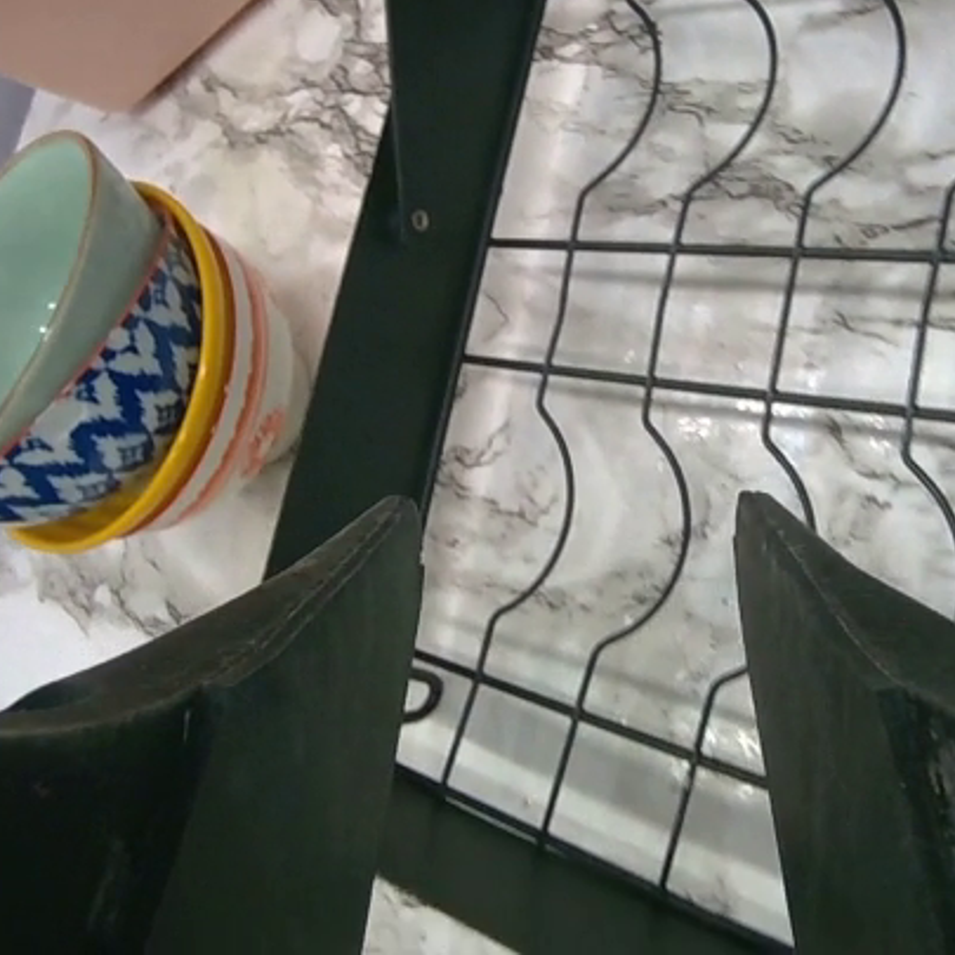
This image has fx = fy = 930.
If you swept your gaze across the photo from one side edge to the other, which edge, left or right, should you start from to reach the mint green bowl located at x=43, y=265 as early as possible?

left

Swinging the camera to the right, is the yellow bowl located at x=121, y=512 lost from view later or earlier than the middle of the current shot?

earlier

